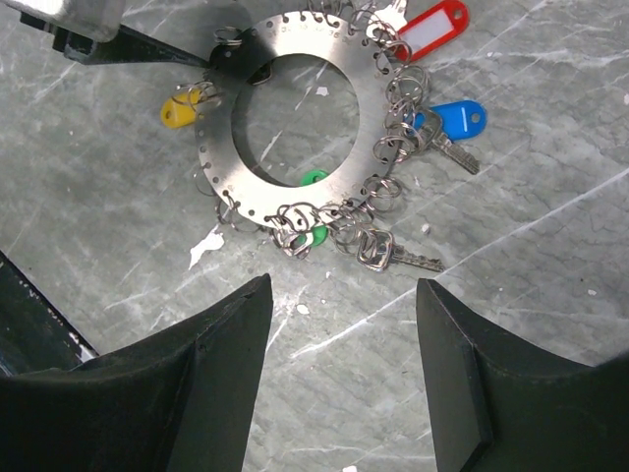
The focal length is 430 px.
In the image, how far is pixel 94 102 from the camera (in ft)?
1.134

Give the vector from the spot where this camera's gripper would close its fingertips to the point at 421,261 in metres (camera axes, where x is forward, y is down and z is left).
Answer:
(0.104, -0.003, -0.054)

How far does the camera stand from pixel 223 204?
304 mm

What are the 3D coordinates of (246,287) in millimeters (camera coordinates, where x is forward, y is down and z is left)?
(135, 16, 21)

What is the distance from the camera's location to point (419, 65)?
0.838 ft

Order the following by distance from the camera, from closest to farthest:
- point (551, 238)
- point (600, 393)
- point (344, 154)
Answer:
point (600, 393) → point (551, 238) → point (344, 154)

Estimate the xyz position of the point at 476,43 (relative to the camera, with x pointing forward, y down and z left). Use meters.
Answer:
(0.243, -0.115, -0.096)

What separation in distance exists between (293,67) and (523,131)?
153 millimetres

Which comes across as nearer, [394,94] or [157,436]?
[157,436]

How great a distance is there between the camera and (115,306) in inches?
13.23

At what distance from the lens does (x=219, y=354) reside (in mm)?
96

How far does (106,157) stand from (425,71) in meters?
0.244

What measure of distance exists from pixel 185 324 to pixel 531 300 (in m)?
0.200

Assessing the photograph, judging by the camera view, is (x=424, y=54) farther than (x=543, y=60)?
Yes

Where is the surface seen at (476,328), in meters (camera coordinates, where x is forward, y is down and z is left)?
(0.092, 0.021, -0.036)

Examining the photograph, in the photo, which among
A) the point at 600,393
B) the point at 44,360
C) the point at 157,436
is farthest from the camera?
the point at 44,360

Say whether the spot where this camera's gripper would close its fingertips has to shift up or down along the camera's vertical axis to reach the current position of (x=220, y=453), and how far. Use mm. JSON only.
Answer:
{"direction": "down", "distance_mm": 31}

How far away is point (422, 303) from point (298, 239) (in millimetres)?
157

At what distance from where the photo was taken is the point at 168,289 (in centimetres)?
31.9

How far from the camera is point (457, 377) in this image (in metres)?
0.085

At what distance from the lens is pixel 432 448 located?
0.250m

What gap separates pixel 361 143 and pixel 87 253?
0.751 feet

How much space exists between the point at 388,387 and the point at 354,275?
72mm

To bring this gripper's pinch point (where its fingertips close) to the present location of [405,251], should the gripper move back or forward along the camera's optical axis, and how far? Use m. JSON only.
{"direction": "forward", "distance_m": 0.108}

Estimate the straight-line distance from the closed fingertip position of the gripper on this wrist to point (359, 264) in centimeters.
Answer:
12.0

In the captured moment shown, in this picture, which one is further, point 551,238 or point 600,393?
point 551,238

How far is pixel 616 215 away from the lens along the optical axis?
0.215 meters
